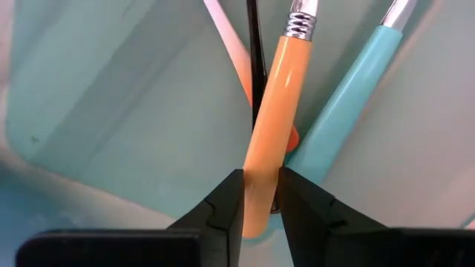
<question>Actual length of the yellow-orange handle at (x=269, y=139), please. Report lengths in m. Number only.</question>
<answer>0.089</answer>
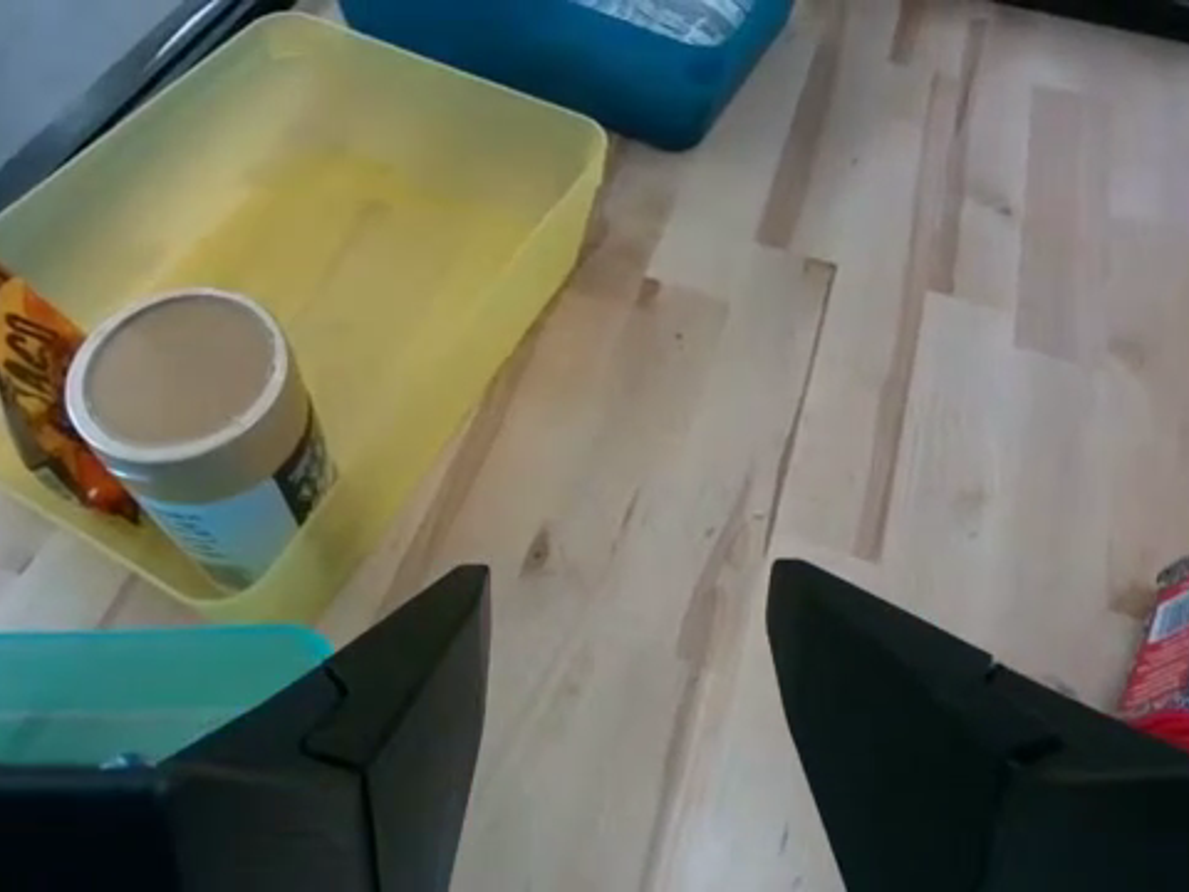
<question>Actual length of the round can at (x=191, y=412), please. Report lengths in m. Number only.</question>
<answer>0.078</answer>
